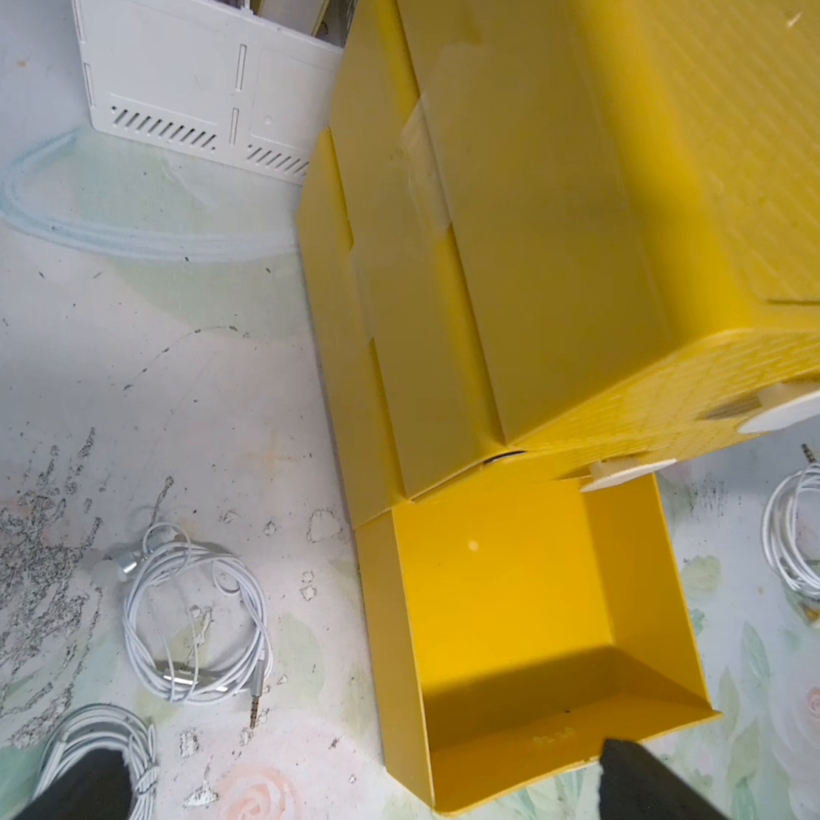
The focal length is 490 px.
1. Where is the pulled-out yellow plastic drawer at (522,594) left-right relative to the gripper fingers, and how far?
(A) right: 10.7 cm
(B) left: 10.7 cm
A
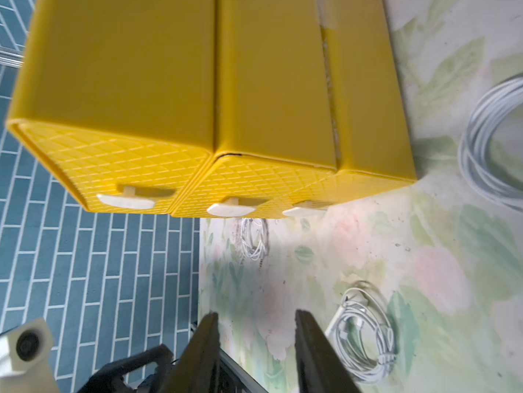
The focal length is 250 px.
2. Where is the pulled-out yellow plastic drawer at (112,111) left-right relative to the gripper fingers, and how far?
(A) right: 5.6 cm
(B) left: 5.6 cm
B
